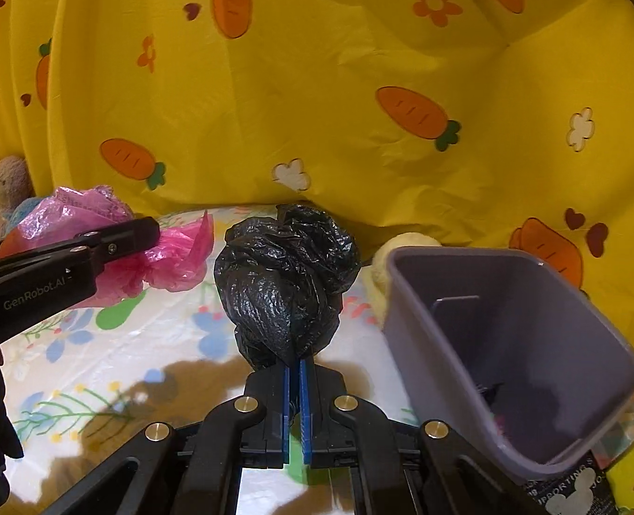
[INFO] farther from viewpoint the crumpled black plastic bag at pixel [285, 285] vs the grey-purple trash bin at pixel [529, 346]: the grey-purple trash bin
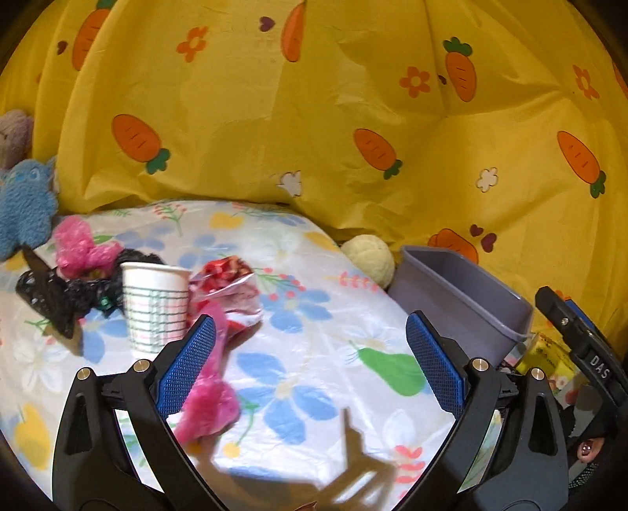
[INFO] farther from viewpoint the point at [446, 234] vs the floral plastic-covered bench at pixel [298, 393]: the point at [446, 234]
